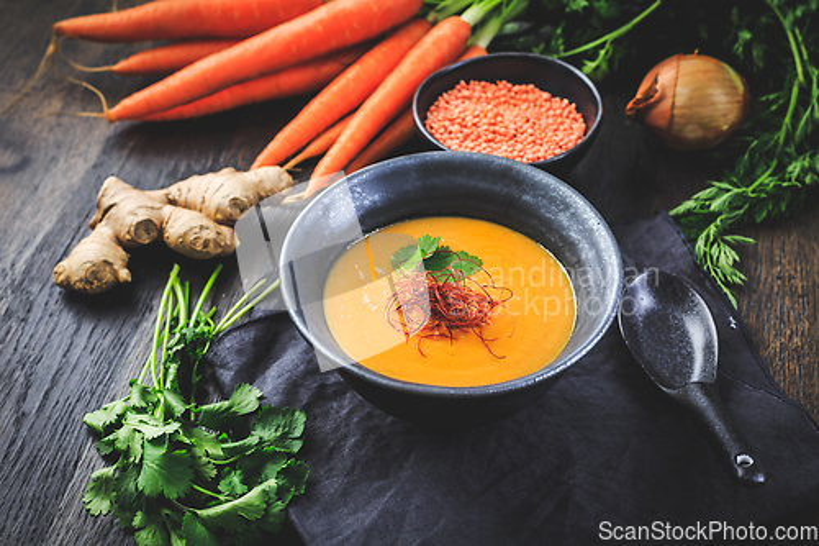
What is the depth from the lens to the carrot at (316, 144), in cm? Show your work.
Edge pixels: (286, 170), (354, 113)
Actual size across the line of sight ~ 6.3 cm
Size in the image = sqrt((354 - 286)**2 + (170 - 113)**2) = 89 px
Focal length ~ 1130 px
Depth = focal length * actual size / size in the image = 1130 * 6.3 / 89 = 80.0 cm
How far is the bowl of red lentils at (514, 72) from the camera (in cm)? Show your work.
Edge pixels: (418, 88), (597, 130)
Actual size across the line of sight ~ 12.6 cm
Size in the image = sqrt((597 - 418)**2 + (130 - 88)**2) = 184 px
Depth = focal length * actual size / size in the image = 1130 * 12.6 / 184 = 77.4 cm
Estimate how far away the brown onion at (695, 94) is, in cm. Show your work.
Edge pixels: (650, 69), (734, 130)
Actual size across the line of sight ~ 6.9 cm
Size in the image = sqrt((734 - 650)**2 + (130 - 69)**2) = 104 px
Depth = focal length * actual size / size in the image = 1130 * 6.9 / 104 = 75.0 cm
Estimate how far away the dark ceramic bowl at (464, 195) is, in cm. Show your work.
Edge pixels: (281, 290), (621, 290)
Actual size across the line of sight ~ 19.0 cm
Size in the image = 621 - 281 = 340 px
Depth = focal length * actual size / size in the image = 1130 * 19.0 / 340 = 63.1 cm
